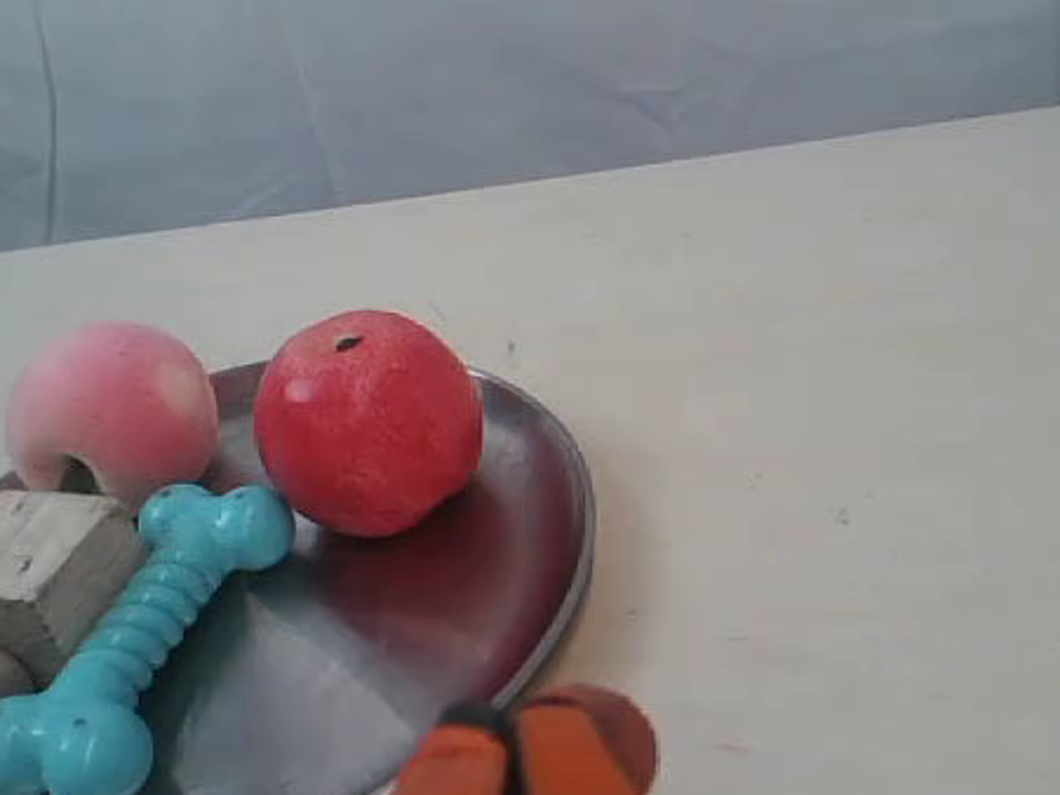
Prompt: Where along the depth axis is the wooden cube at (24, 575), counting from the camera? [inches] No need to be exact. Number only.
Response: 15

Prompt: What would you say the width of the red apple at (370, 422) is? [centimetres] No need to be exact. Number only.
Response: 8

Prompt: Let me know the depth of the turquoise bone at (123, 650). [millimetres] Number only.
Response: 372

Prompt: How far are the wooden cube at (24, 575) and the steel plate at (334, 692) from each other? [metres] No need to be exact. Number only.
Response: 0.10

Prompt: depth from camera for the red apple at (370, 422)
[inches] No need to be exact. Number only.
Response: 15

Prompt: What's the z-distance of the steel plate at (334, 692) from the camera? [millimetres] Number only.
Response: 372

